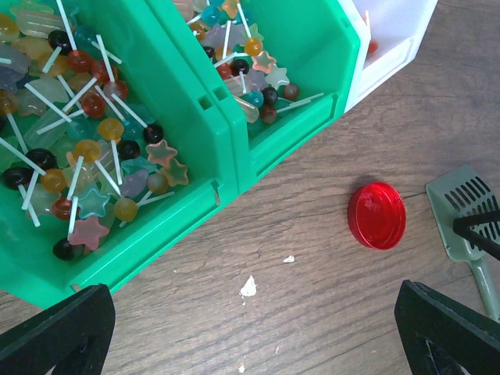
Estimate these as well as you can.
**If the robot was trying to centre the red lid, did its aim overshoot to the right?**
no

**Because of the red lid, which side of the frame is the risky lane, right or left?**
right

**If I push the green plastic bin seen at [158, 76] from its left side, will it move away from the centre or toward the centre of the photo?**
toward the centre

